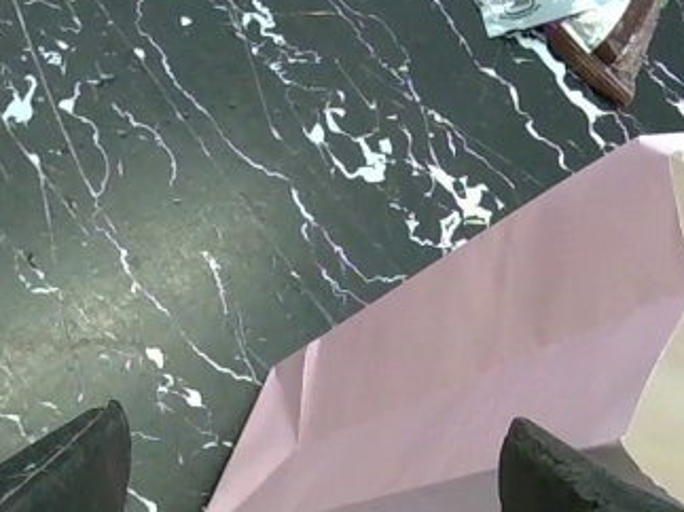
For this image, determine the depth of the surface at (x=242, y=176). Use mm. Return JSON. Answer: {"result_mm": 356}
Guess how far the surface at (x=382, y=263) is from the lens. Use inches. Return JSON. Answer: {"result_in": 14.7}
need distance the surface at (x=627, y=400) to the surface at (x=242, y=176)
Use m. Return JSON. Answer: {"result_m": 0.229}
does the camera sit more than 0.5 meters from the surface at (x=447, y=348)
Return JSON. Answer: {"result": false}
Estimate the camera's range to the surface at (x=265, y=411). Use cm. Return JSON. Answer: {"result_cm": 31.0}
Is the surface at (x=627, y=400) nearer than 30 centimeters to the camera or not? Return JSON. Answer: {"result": true}
